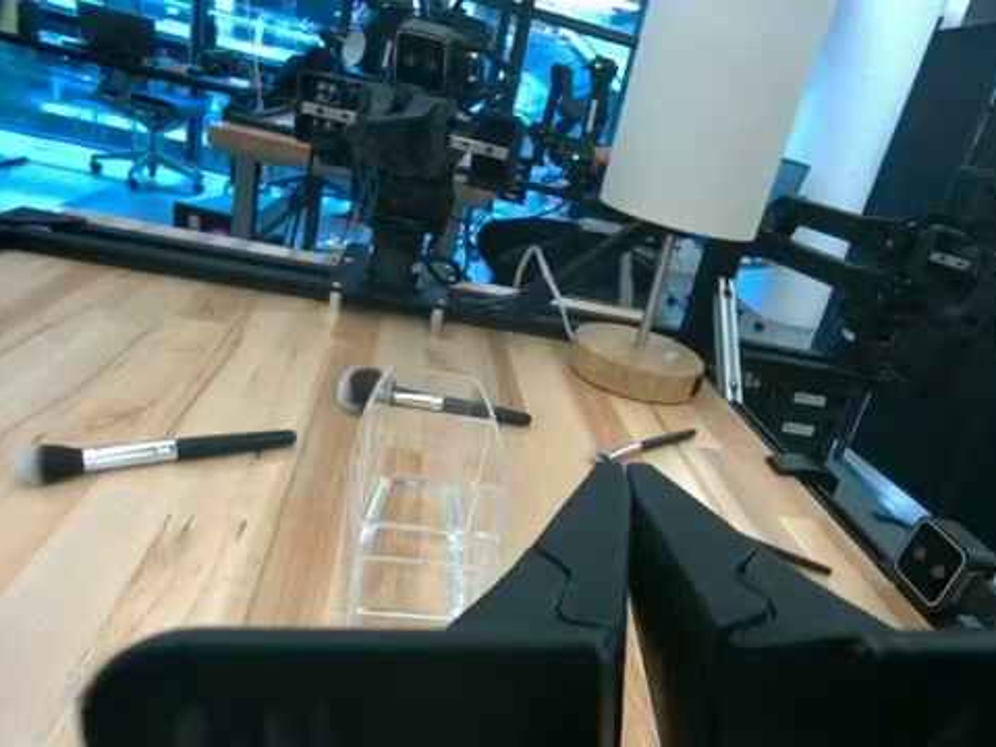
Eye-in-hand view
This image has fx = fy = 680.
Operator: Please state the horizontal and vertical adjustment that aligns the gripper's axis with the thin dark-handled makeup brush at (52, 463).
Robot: left by 29.0 centimeters; down by 11.1 centimeters
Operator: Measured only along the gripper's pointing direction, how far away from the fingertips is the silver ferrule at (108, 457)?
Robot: 24.8 centimeters
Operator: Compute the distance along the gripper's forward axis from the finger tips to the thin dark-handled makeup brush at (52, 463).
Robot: 22.7 centimeters
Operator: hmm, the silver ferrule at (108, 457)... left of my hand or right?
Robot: left
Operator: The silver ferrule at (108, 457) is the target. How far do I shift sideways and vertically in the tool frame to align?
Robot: left by 27.5 centimeters; down by 11.8 centimeters
